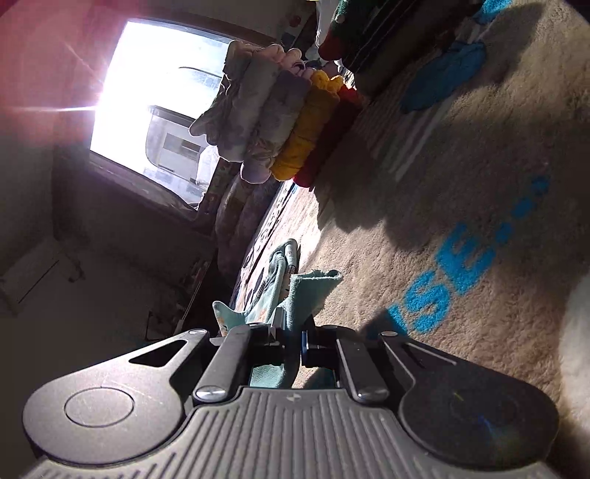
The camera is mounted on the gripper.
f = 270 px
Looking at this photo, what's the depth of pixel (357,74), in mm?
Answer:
approx. 331 mm
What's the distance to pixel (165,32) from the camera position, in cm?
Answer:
approx. 136.0 cm
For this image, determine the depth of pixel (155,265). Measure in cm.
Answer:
approx. 230.6 cm
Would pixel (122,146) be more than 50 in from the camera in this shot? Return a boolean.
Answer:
true
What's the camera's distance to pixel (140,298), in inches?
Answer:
approx. 84.6 in
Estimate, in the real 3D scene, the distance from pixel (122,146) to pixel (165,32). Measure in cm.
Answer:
approx. 96.7 cm
